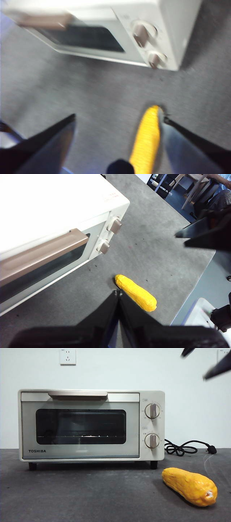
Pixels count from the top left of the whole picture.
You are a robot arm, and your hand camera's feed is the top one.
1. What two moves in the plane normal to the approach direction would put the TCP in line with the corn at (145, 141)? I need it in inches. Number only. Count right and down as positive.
(+1.9, +4.8)
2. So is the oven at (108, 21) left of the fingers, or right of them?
left
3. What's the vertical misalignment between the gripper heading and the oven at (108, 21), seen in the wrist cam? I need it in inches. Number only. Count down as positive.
-2.9
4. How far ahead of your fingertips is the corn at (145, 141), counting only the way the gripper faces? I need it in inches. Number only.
4.6
